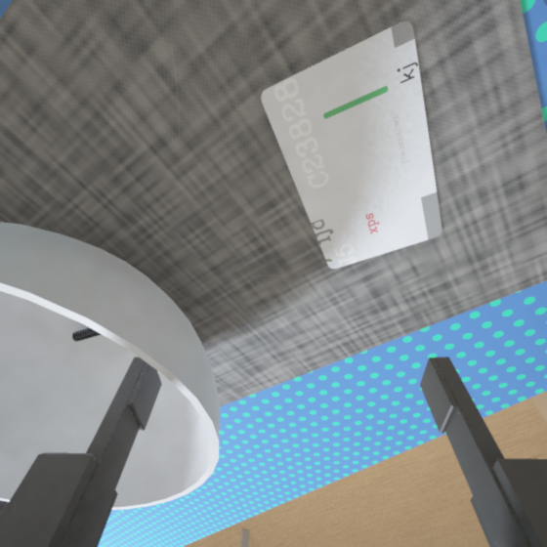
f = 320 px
Tell me the distance from the viewpoint to pixel (95, 362). In m, please.
The camera is 0.208 m from pixel (95, 362).

Need depth of pixel (239, 412) from the camera. In m, please.
Its depth is about 0.251 m.

farther from camera: the bowl near (88, 373) or the card near (359, 147)?
The bowl is the more distant one.

depth from camera for pixel (43, 366)
In m, please.
0.203 m from the camera.

Give me the depth of pixel (339, 23). In m, please.
That's 0.105 m.

Depth check: which is nearer the camera, pixel (283, 64) or pixel (165, 416)?
Pixel (283, 64) sits closer.

